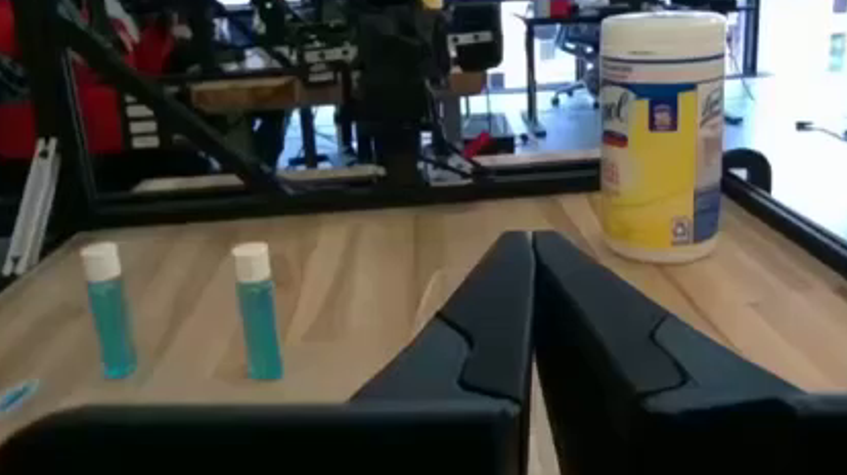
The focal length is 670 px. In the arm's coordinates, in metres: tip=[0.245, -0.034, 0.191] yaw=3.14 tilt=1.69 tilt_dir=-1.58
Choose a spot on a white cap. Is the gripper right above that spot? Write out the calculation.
White cap: at (250, 252)
Spot straight below the gripper: below the image
Error right in the image ≈ -0.163 m
Error up in the image ≈ 0.299 m
Image right, in the arm's axes = (cos(yaw), sin(yaw)) = (cos(3.14), sin(3.14)) = (-1.000, 0.002)
Image up, in the arm's axes = (-sin(yaw), cos(yaw)) = (-0.002, -1.000)
Move = error right × image right + error up × image up = -0.163 × (-1.000, 0.002) + 0.299 × (-0.002, -1.000) = (0.162, -0.299) m
Goal = tip + move = (0.245, -0.034) + (0.162, -0.299) = (0.407, -0.333) m
Length of the move = √(0.162² + (-0.299)²) = 0.340 m
Lined up (within 0.02 m)? 0.340 ≥ 0.02, so no
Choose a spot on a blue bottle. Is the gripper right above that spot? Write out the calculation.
Blue bottle: at (101, 261)
Spot straight below the gripper: below the image
Error right in the image ≈ -0.267 m
Error up in the image ≈ 0.308 m
Image right, in the arm's axes = (cos(yaw), sin(yaw)) = (cos(3.14), sin(3.14)) = (-1.000, 0.002)
Image up, in the arm's axes = (-sin(yaw), cos(yaw)) = (-0.002, -1.000)
Move = error right × image right + error up × image up = -0.267 × (-1.000, 0.002) + 0.308 × (-0.002, -1.000) = (0.266, -0.309) m
Goal = tip + move = (0.245, -0.034) + (0.266, -0.309) = (0.511, -0.343) m
Length of the move = √(0.266² + (-0.309)²) = 0.408 m
Lined up (within 0.02 m)? 0.408 ≥ 0.02, so no
